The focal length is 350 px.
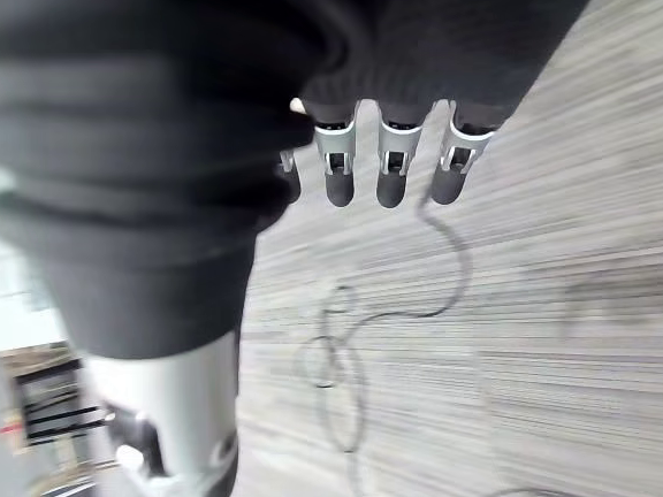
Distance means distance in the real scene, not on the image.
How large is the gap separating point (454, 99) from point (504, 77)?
1.1cm

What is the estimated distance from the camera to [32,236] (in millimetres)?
51

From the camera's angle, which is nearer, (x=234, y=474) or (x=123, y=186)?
(x=123, y=186)

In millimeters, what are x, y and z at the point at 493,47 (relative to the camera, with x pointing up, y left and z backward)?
(37, -30, -65)

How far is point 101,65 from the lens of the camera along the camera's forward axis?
40 millimetres

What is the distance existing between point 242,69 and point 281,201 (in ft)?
0.07

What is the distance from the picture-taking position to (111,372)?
64 millimetres

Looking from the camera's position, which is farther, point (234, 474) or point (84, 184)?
point (234, 474)

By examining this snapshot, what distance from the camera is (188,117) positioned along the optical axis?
0.05 m

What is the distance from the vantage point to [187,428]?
7.1cm

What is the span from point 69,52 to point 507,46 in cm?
6.8

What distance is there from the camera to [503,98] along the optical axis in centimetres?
8.0

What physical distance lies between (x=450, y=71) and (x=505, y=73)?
0.037ft

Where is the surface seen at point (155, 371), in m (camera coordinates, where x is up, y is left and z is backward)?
(-0.023, 0.032, -0.063)

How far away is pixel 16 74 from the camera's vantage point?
41mm

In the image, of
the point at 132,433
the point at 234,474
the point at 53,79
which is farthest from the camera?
the point at 234,474

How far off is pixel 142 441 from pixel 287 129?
0.220ft

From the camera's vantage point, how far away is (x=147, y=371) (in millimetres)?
63

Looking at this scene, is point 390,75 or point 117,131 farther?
point 390,75

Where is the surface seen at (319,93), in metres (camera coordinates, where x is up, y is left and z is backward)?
(0.033, 0.003, -0.076)

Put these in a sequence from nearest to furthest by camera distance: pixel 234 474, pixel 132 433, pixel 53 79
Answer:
pixel 53 79, pixel 132 433, pixel 234 474

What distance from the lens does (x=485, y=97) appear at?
79 mm

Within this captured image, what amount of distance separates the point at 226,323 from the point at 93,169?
0.04m
